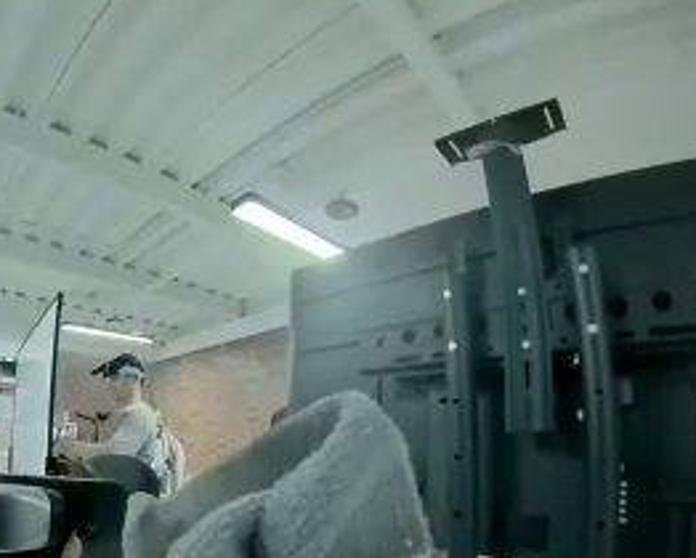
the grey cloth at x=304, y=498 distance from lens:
8.7 cm.
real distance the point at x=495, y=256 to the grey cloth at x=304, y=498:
80.8 cm.
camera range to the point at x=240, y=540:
7.9 cm.
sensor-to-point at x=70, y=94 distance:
180.3 cm.
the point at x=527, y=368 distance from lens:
63.9 cm.
